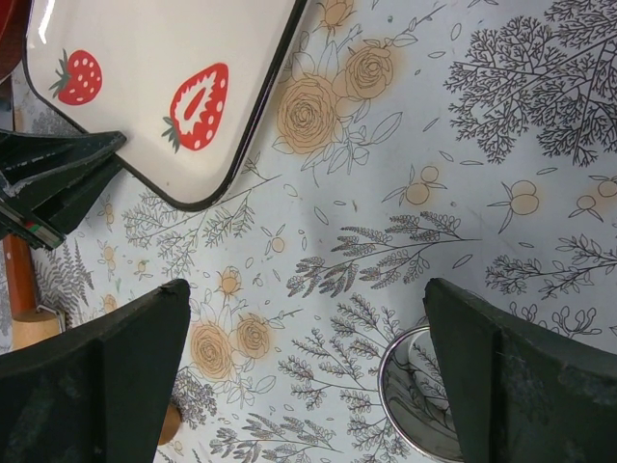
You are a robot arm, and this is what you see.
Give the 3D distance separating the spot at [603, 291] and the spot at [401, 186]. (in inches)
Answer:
roughly 3.8 inches
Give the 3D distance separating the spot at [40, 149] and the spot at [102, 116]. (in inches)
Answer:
roughly 2.0 inches
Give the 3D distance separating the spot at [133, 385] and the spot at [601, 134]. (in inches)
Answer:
roughly 7.3 inches
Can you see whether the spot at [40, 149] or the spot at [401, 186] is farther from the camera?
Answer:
My answer is the spot at [40, 149].
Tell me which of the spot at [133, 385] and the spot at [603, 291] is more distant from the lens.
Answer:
The spot at [603, 291] lies farther out.
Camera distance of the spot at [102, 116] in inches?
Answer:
Looks like 12.6 inches.
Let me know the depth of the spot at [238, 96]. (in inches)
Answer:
Roughly 9.9 inches from the viewpoint.
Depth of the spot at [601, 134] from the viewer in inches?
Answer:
That's 6.4 inches.
